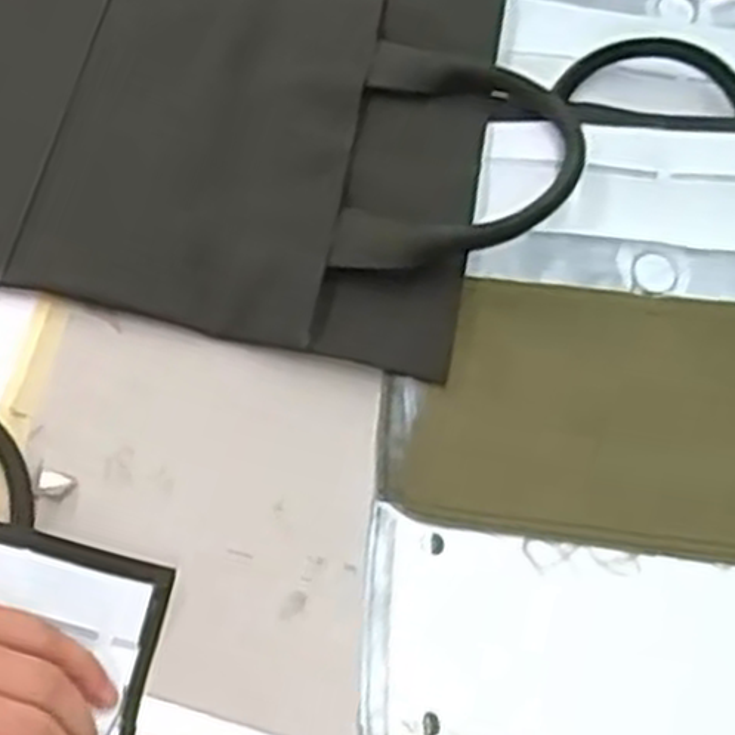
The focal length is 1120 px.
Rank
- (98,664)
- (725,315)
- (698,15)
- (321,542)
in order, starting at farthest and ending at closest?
(698,15), (725,315), (321,542), (98,664)

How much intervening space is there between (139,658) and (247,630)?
4.6 cm

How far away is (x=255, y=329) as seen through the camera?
1.686ft

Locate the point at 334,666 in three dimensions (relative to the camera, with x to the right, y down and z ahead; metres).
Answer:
(-0.015, 0.121, 0.464)

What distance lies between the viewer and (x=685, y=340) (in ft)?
1.800

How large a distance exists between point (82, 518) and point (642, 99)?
36.0cm

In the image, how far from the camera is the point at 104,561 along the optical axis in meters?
0.456

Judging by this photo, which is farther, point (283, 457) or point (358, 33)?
point (358, 33)

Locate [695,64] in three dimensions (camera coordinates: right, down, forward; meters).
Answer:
(0.166, -0.157, 0.591)

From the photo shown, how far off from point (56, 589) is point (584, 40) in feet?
1.284

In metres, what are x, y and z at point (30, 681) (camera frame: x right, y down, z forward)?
(-0.123, 0.114, 0.401)

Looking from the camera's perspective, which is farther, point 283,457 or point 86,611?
point 283,457

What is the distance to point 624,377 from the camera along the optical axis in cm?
53.7

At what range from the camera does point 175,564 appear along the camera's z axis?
0.464 metres

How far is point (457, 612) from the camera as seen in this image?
1.579 feet

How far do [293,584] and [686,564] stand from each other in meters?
0.171

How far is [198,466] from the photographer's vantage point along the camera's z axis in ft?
1.599

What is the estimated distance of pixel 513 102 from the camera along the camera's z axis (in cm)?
57.1

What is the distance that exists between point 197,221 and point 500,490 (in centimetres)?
18.8

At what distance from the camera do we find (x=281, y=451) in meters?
0.495

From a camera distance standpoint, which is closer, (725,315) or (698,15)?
(725,315)

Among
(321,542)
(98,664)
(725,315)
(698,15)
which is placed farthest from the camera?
(698,15)

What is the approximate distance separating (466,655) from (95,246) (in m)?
0.247
